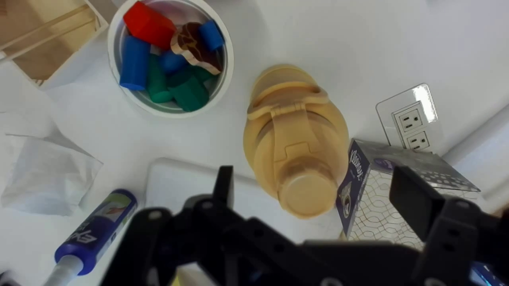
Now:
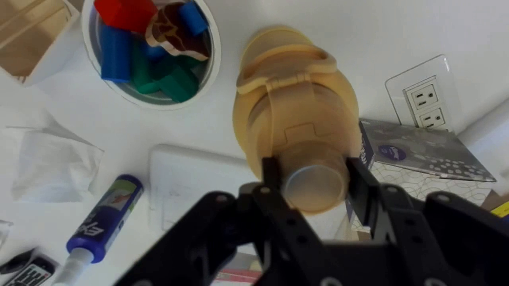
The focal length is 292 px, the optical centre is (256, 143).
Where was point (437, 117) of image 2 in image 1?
[422, 140]
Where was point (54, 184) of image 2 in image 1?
[47, 195]
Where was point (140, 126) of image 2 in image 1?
[143, 139]
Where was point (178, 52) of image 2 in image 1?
[196, 62]
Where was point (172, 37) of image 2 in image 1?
[193, 48]
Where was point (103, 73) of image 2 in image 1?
[121, 79]
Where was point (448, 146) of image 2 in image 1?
[435, 163]
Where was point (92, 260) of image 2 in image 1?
[80, 271]
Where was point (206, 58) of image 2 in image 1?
[219, 72]
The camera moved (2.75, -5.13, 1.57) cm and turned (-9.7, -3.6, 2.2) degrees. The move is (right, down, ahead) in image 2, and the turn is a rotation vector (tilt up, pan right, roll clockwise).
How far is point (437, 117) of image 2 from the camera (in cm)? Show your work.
Same point in image 1: (422, 140)
Lens distortion: small
Without the rotation = (422, 140) rotated by (9.7, 3.6, -2.2) degrees = (449, 82)
Disparity in y = 82 - 117 = -35 px
Pixels from centre = 82 - 143 = -61 px
Depth = (focal length × move down - pixels from centre × move ahead) / disparity = (292 × (-5.13) - (-61) × 1.57) / (-35) = (-1497.96 - (-95.77)) / (-35) = -1402.19 / (-35) = 40.1 cm
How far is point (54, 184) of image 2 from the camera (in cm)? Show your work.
Same point in image 1: (47, 195)
Lens distortion: small
Without the rotation = (47, 195) rotated by (9.7, 3.6, -2.2) degrees = (78, 151)
Disparity in y = 151 - 184 = -33 px
Pixels from centre = 151 - 143 = 8 px
Depth = (focal length × move down - pixels from centre × move ahead) / disparity = (292 × (-5.13) - 8 × 1.57) / (-33) = (-1497.96 - 12.56) / (-33) = -1510.52 / (-33) = 45.8 cm
